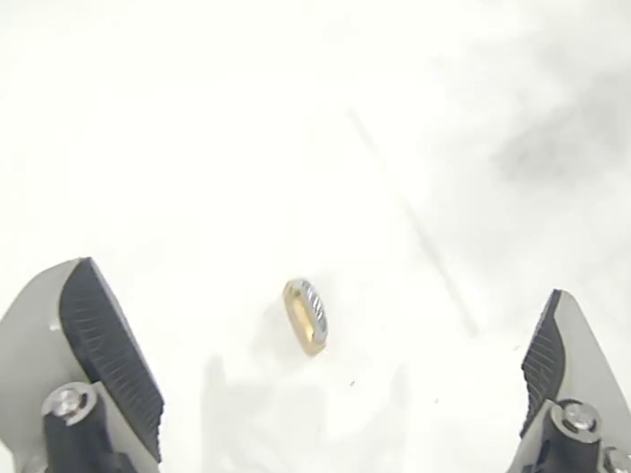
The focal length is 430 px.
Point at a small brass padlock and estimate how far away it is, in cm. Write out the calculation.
Position in the image: (304, 314)
Edges: (294, 279), (320, 351)
Apparent span = √((320 - 294)² + (351 - 279)²) = 77 px
Physical span ≈ 4.9 cm
Depth = focal length · physical span / apparent span = 430 · 4.9 / 77 = 27.4 cm
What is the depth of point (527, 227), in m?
0.340
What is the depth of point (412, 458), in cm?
28.1
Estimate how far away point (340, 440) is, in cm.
27.5
